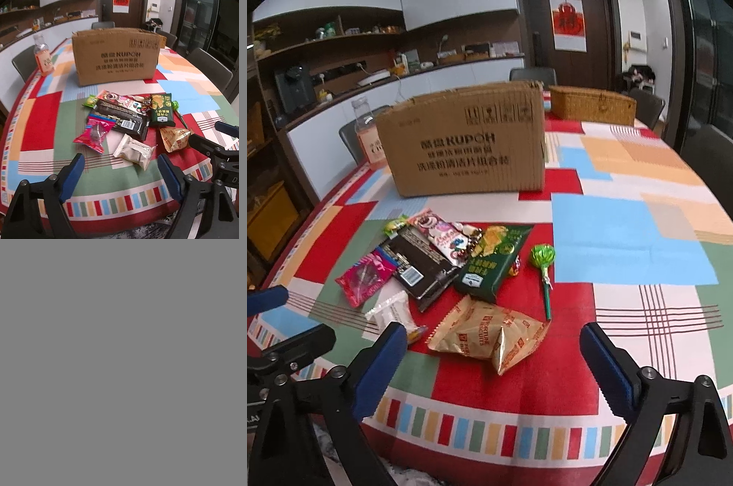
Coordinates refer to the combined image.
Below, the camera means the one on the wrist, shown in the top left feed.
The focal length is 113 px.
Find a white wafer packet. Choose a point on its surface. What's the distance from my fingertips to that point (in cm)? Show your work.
Where the fingertips would meet: pixel (120, 154), depth ≈ 13.1 cm
White wafer packet: pixel (134, 152), depth ≈ 17.6 cm
Ahead = object depth - fingertip depth = 17.6 - 13.1 = 4.5 cm
Right of the fingertips ≈ 2.2 cm
Down from the fingertips ≈ 0.9 cm
Straight-line distance = sqrt(ahead^2 + right^2 + down^2) = sqrt(4.5^2 + 2.2^2 + 0.9^2) = 5.1 cm
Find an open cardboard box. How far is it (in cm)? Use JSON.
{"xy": [116, 57], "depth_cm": 25.1}
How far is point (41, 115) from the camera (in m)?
0.24
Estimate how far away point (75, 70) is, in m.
0.37
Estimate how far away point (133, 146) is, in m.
0.18
